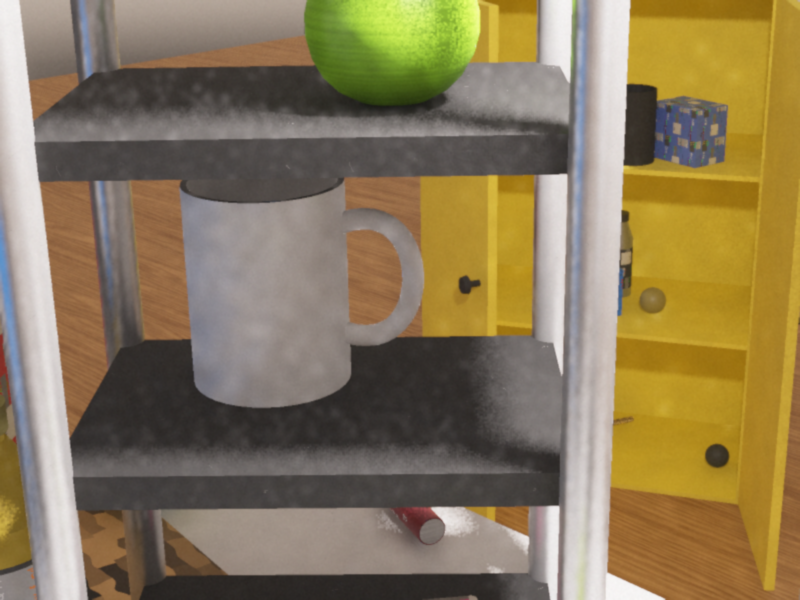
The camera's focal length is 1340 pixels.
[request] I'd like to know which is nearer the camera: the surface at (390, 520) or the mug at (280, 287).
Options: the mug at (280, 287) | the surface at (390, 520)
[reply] the mug at (280, 287)
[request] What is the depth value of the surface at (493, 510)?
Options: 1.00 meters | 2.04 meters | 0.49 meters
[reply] 2.04 meters
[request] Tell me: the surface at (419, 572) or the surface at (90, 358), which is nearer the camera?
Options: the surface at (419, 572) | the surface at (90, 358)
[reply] the surface at (419, 572)
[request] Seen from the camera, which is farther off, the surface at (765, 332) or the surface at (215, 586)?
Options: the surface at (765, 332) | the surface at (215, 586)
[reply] the surface at (765, 332)
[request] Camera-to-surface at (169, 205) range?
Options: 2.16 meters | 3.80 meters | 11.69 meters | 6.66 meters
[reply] 3.80 meters
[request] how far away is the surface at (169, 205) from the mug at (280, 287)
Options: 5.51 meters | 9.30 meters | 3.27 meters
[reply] 3.27 meters
